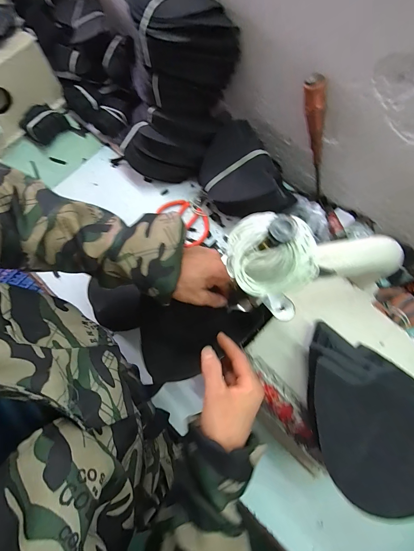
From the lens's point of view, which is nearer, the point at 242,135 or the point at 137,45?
the point at 137,45

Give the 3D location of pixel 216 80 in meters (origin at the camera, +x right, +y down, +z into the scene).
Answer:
(0.017, -0.352, 0.503)

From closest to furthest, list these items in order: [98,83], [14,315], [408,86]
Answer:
[14,315]
[408,86]
[98,83]

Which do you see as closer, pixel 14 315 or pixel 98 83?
pixel 14 315

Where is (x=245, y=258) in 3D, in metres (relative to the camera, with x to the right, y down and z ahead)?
(0.032, -0.014, 0.228)

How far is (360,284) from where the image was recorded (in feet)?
1.371

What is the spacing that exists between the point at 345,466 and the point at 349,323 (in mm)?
180

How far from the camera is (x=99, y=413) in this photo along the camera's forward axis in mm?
270

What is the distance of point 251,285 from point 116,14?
0.704m

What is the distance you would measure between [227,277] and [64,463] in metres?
0.244

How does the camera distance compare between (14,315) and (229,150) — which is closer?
(14,315)

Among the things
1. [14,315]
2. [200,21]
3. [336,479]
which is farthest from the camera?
[200,21]

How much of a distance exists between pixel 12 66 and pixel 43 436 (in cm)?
73.2

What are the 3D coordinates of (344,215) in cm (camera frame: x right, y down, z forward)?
(28.4, -12.3, 57.6)

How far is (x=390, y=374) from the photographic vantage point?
1.144 ft

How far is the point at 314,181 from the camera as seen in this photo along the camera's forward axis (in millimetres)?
583

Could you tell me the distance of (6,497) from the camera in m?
0.159

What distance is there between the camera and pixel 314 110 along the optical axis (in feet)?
1.416

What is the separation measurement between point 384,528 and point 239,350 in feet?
1.334

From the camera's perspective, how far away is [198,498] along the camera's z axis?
27.2 cm

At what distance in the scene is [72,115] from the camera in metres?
0.707

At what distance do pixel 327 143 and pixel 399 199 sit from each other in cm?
15.6

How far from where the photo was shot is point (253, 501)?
18.44 inches
